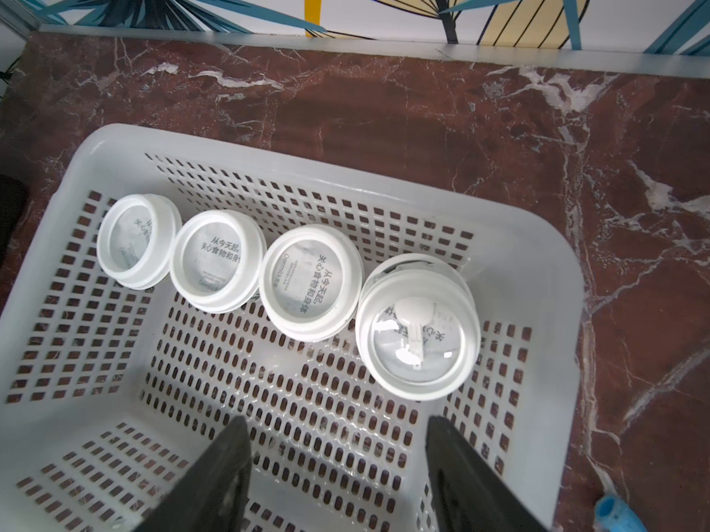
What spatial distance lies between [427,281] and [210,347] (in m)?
0.22

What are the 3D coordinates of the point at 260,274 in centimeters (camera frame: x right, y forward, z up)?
(-6.2, 19.2, -0.5)

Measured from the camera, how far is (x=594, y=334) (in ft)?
0.78

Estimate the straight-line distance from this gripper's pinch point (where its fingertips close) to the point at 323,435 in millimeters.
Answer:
175

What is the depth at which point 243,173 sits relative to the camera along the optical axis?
7.80 inches

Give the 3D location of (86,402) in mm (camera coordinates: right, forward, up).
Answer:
(-243, 255, -115)

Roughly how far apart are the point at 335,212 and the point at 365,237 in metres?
0.03

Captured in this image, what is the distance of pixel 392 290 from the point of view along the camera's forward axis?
17.3cm

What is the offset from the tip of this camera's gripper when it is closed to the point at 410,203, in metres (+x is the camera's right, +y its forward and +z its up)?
(0.036, 0.071, 0.082)

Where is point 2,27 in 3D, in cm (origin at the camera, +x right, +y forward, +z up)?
(-55.8, 42.9, 35.2)

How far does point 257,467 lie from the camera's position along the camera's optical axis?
25.5 cm

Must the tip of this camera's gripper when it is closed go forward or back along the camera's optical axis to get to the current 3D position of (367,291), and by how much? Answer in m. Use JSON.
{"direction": "forward", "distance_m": 0.091}

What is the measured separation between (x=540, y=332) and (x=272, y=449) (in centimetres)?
22.7

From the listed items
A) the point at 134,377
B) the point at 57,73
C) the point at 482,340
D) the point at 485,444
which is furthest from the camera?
the point at 57,73

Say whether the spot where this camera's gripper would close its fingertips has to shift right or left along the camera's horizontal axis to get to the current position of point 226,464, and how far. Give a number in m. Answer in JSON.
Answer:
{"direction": "left", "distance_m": 0.027}

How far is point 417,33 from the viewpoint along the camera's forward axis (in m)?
0.31

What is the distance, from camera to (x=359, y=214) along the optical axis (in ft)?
0.63

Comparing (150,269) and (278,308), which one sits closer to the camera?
(278,308)

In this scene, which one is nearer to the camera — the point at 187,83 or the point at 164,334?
the point at 164,334

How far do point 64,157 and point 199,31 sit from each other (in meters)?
0.24

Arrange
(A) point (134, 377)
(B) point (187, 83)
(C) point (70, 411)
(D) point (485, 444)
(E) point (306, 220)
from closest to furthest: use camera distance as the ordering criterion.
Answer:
(D) point (485, 444) < (E) point (306, 220) < (C) point (70, 411) < (A) point (134, 377) < (B) point (187, 83)

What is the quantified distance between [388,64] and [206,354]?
0.32 meters

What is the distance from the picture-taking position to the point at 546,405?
14.1 centimetres

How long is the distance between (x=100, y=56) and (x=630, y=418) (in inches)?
26.66

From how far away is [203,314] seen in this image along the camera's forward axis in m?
0.29

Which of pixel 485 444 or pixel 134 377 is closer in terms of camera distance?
pixel 485 444

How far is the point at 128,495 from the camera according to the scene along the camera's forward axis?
213 mm
